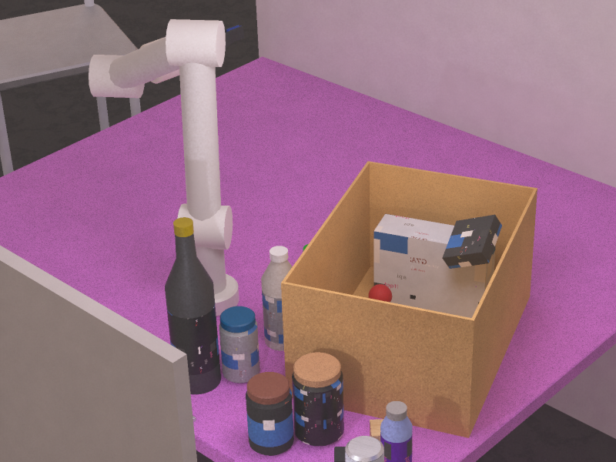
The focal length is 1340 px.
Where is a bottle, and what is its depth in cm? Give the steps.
Pixel: (396, 433)
Opposite edges: (380, 431), (412, 431)
Span in pixels = 412 - 380 = 32 px
Actual span ≈ 4.5 cm
Depth = focal length · actual span / span in pixels = 1340 · 4.5 / 32 = 188.4 cm
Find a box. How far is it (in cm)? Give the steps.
Pixel: (472, 242)
Opposite edges: (447, 245), (497, 238)
Span in pixels = √((497 - 447)² + (245 - 238)²) = 50 px
Actual span ≈ 8.2 cm
Depth = focal length · actual span / span in pixels = 1340 · 8.2 / 50 = 219.8 cm
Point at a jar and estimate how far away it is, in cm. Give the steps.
Pixel: (318, 399)
Opposite edges: (317, 352), (319, 446)
Span in pixels = √((319 - 317)² + (446 - 352)²) = 94 px
Actual span ≈ 14.2 cm
Depth = focal length · actual span / span in pixels = 1340 · 14.2 / 94 = 202.4 cm
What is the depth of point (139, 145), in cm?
287.5
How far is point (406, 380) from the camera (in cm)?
202.2
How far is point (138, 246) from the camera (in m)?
2.530
